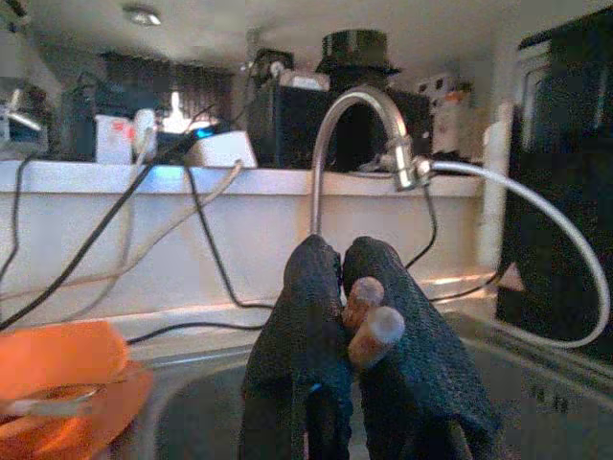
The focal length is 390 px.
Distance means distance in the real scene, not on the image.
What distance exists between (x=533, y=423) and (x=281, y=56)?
2.394ft

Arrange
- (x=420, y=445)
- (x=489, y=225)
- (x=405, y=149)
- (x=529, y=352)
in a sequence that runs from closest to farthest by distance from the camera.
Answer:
(x=420, y=445), (x=405, y=149), (x=529, y=352), (x=489, y=225)

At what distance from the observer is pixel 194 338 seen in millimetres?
526

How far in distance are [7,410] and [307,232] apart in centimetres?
40.8

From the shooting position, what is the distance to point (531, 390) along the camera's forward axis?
19.63 inches

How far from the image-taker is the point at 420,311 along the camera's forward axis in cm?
6.9

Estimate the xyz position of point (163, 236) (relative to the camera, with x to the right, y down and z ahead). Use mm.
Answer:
(-191, 7, 498)

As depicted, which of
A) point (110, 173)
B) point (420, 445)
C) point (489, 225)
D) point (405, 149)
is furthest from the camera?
point (489, 225)

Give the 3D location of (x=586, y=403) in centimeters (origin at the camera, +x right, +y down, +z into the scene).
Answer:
(31.9, 20.0, 44.4)

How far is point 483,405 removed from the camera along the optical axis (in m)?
0.058

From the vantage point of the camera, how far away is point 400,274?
0.079 metres

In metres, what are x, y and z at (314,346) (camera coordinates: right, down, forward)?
(0.001, 0.019, 0.063)

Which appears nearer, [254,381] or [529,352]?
[254,381]

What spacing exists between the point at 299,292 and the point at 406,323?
2.1 centimetres

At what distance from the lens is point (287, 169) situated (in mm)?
558

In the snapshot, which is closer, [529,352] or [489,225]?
[529,352]

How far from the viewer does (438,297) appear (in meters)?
0.723

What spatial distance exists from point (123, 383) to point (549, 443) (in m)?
0.502

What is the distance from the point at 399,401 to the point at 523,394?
553mm

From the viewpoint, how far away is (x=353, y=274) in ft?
0.281

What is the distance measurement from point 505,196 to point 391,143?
33.0 centimetres

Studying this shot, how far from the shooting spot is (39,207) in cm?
44.0

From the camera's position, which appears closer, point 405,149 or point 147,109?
point 405,149
